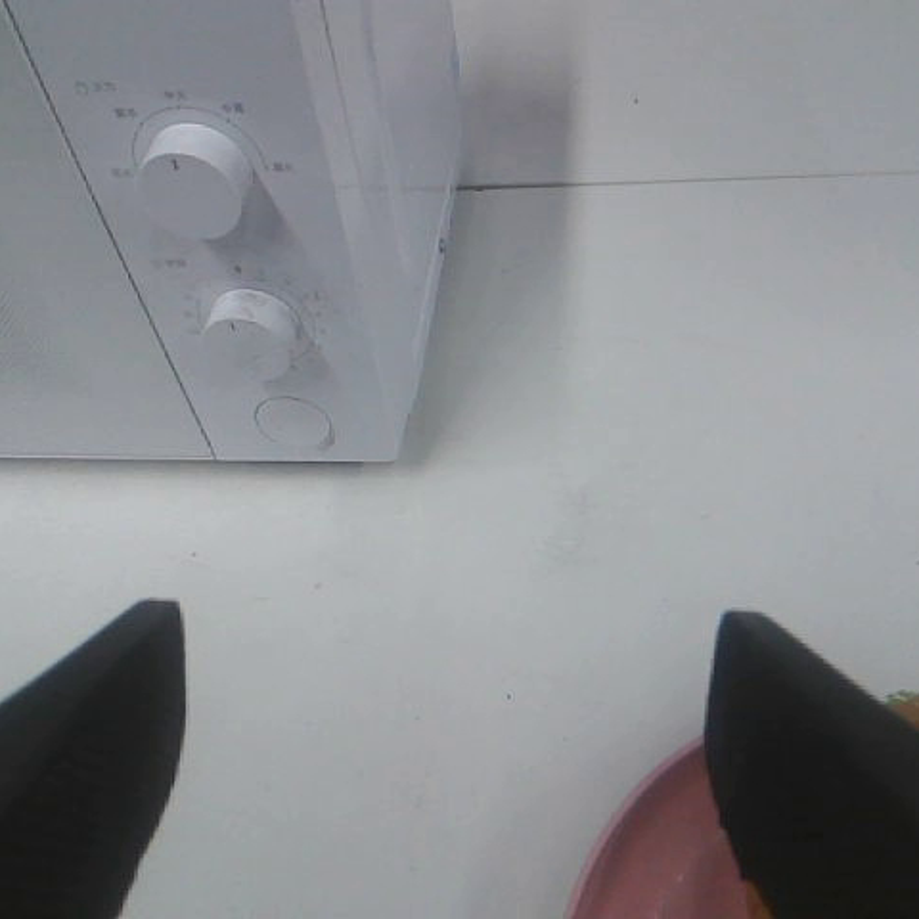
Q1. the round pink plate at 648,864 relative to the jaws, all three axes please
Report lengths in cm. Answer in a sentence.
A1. In gripper coordinates, the offset from the fingertips to the round pink plate at 648,864 is 7.0 centimetres to the right, 18.9 centimetres down and 15.5 centimetres forward.

